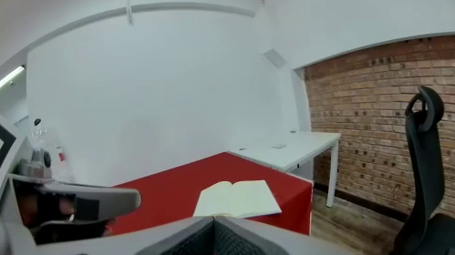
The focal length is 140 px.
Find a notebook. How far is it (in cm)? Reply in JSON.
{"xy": [243, 199], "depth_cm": 48.2}
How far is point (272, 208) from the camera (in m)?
0.41
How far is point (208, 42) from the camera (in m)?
1.04
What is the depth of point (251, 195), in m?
0.50
